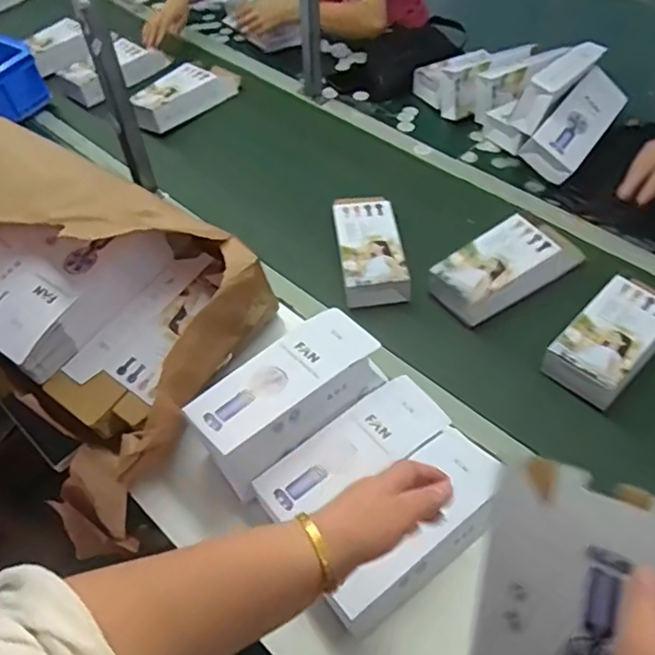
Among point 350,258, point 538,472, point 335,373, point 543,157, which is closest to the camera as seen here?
point 538,472

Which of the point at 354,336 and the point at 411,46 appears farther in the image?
the point at 411,46

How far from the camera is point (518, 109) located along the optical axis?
1.010m

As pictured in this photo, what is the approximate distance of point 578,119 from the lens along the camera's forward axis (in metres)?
1.009

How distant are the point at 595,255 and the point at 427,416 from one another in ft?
1.349

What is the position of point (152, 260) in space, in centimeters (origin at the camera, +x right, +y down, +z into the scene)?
(-24.4, -9.4, 81.3)

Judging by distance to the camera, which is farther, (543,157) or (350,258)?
(543,157)

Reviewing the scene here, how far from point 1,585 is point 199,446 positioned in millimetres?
379

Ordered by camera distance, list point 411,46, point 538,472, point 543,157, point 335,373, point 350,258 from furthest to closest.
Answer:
point 411,46 > point 543,157 > point 350,258 > point 335,373 > point 538,472

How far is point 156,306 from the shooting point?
0.807 meters

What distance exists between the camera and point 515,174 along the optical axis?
1048 mm

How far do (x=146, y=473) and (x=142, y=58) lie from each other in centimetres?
95.6

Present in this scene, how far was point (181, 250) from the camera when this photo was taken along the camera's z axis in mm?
843

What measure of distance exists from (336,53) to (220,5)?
316mm

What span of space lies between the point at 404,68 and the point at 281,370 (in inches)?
30.67

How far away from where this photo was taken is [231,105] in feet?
3.960

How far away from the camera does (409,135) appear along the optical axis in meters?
1.141

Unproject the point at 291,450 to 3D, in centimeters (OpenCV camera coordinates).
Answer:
(-4.4, 15.1, 71.1)

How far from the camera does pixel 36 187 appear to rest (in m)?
0.852

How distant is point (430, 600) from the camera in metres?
0.651

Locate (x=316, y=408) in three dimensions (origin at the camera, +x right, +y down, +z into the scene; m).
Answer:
(-0.014, 0.099, 0.707)

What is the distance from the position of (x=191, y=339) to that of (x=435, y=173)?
0.591m
